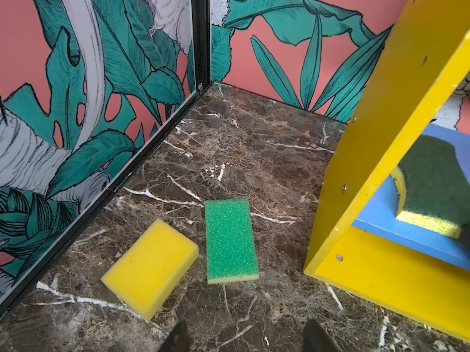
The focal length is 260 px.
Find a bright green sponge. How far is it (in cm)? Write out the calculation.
Position in the image: (231, 240)
Endpoints: (226, 199), (233, 281)
Span in pixels = sqrt((233 - 226)^2 + (281 - 199)^2) = 82 px
True span: about 11.6 cm
Distance = focal length * true span / span in pixels = 260 * 11.6 / 82 = 36.8 cm
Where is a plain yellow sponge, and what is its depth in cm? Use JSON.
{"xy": [150, 269], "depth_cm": 31.5}
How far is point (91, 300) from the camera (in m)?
0.32
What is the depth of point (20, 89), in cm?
28.3
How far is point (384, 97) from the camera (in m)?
0.24
